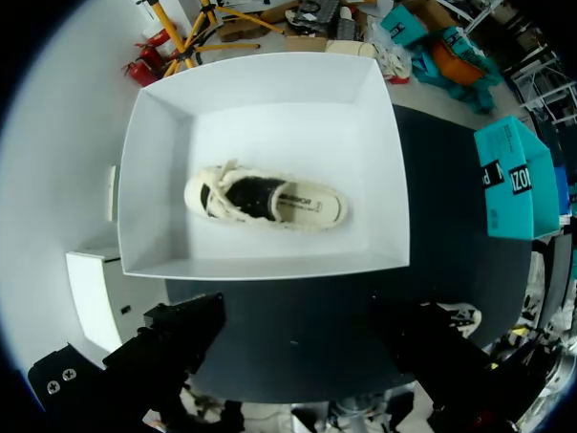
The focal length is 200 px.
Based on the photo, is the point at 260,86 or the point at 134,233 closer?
the point at 134,233

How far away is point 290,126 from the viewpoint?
1.143 ft

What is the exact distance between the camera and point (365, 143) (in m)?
0.31

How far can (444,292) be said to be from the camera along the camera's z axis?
33.0cm

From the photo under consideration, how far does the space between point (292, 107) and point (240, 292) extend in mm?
359

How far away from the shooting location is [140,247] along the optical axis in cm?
25.5

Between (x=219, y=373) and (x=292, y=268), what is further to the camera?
(x=219, y=373)

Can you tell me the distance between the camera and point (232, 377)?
1.100 feet

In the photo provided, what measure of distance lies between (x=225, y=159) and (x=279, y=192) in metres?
0.15

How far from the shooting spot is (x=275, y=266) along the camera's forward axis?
0.26 m

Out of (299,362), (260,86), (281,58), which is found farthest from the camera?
(299,362)

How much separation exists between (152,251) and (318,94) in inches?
15.98

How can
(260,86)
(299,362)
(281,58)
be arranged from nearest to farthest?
1. (281,58)
2. (260,86)
3. (299,362)

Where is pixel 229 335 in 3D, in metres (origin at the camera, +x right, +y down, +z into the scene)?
(-0.119, 0.235, 0.339)

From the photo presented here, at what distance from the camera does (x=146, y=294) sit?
0.42 meters

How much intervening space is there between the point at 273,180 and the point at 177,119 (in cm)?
27.6

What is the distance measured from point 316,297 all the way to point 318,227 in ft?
0.45

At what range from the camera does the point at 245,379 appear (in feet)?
1.10

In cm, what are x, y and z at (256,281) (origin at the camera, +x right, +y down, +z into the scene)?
(-5.7, 11.4, 34.1)

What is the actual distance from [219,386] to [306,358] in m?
0.24

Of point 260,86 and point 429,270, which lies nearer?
point 260,86

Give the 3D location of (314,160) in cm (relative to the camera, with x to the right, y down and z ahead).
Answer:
(4.6, -10.0, 34.5)

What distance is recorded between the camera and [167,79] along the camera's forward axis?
222mm
